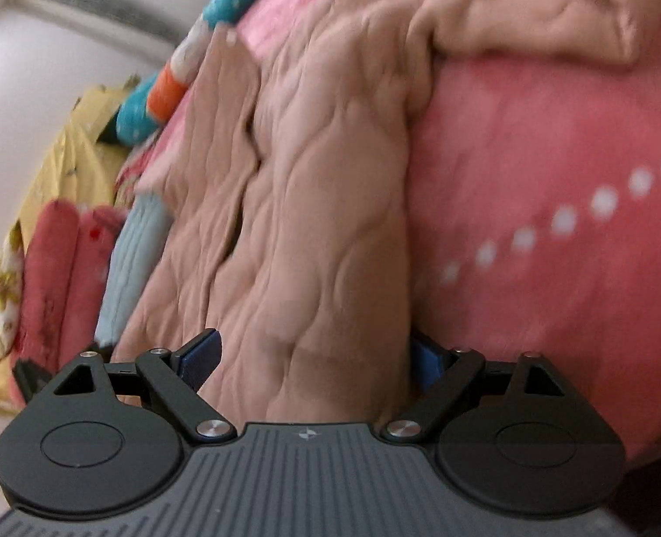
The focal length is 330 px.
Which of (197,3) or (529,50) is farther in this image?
(197,3)

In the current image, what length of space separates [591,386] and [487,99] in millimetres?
126

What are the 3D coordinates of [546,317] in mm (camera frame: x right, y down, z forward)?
(73, 17, 91)

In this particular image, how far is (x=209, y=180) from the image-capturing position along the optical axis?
1.048 feet

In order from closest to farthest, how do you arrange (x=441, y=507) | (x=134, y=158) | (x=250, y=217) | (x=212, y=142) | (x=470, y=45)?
(x=441, y=507) → (x=470, y=45) → (x=250, y=217) → (x=212, y=142) → (x=134, y=158)

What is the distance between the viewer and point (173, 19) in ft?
5.296

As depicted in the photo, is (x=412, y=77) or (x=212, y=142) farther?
(x=212, y=142)

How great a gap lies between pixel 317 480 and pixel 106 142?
5.791ft

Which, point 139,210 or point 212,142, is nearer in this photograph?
point 212,142

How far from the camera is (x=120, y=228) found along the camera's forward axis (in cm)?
80.0

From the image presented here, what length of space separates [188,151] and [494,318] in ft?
1.169

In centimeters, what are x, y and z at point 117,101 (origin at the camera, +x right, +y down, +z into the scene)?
(-120.6, -95.2, 137.3)

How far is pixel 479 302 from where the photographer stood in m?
0.113

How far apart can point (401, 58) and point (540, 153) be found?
9.2 centimetres

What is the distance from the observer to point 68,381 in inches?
2.43

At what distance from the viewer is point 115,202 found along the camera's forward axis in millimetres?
1156

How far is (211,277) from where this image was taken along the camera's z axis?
23.8 centimetres

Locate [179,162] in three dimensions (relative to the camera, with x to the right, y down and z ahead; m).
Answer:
(-0.184, -0.130, 0.350)

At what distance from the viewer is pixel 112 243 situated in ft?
2.499

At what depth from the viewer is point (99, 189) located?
1.172 metres

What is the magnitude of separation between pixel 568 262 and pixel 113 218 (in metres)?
1.008

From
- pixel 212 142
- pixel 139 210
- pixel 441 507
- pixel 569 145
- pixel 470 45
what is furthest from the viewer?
pixel 139 210

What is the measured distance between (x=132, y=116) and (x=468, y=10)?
56.27 inches
